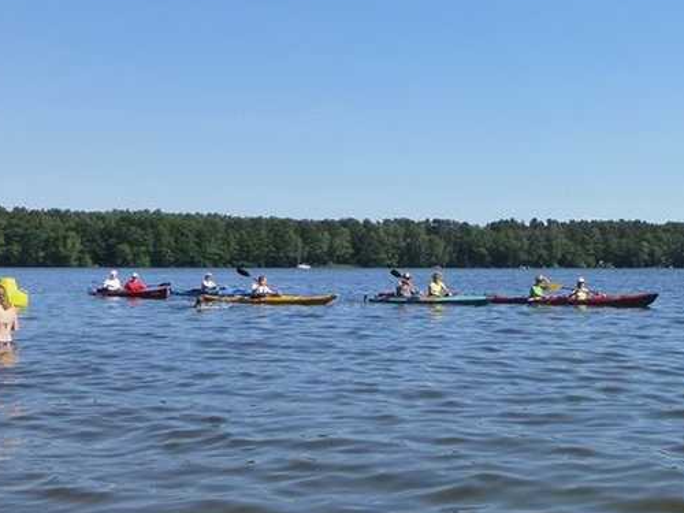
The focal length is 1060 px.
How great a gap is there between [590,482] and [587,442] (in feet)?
6.24

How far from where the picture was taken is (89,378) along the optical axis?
17.1 meters

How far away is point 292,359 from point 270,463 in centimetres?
1036

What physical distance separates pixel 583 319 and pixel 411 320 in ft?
17.8

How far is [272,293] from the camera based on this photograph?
40307 millimetres

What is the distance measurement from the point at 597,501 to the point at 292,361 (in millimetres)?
11730

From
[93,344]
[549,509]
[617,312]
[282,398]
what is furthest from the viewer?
[617,312]

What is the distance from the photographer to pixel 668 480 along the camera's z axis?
900cm

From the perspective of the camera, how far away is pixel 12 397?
578 inches

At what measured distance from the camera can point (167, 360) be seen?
66.2 feet

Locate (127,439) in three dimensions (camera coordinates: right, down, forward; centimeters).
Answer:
(-227, 194, 1125)

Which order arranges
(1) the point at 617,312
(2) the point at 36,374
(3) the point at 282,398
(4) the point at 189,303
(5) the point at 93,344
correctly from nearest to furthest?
(3) the point at 282,398 → (2) the point at 36,374 → (5) the point at 93,344 → (1) the point at 617,312 → (4) the point at 189,303

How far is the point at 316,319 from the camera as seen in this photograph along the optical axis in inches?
1318

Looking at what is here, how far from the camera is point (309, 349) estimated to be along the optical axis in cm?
2248

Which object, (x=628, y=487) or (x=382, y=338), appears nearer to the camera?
(x=628, y=487)

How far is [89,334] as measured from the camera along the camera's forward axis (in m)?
27.8

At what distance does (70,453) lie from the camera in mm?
10466

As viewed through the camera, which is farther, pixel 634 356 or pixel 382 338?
pixel 382 338

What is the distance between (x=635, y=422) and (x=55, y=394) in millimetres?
7974

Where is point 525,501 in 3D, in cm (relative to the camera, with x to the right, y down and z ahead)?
(148, 196, 842)

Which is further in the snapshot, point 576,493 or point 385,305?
point 385,305

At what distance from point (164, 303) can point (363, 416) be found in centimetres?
3254

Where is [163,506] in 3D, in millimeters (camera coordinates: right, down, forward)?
(-1400, 1964, 8319)
